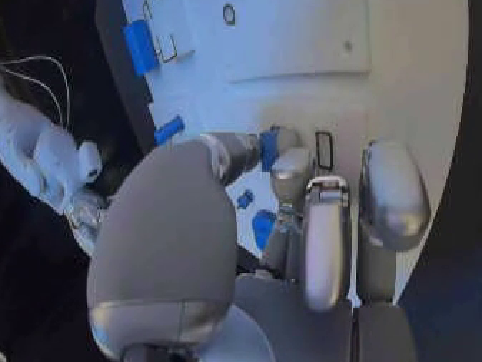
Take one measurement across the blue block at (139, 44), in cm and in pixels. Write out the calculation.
Actual span ~ 6.2 cm
Endpoints: (133, 22), (148, 71)
Span in the image = sqrt((148 - 133)**2 + (71 - 22)**2) = 51 px
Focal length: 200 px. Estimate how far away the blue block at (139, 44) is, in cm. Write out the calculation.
Depth = focal length * actual span / span in the image = 200 * 6.2 / 51 = 24.3 cm
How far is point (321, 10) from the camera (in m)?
0.09
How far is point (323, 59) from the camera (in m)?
0.10
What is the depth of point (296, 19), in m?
0.10
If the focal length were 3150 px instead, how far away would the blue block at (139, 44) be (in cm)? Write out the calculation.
Depth = focal length * actual span / span in the image = 3150 * 6.2 / 51 = 382.9 cm
